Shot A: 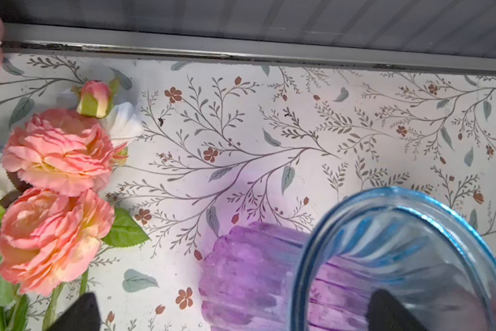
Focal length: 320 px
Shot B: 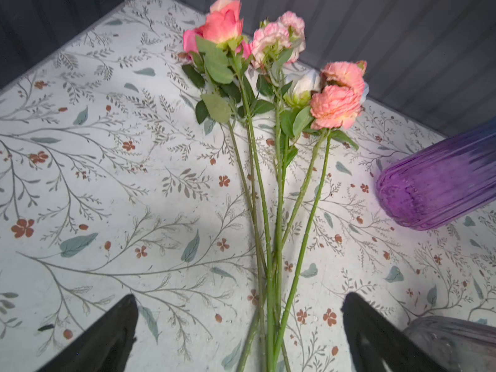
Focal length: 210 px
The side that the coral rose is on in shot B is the right.
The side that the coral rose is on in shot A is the left.
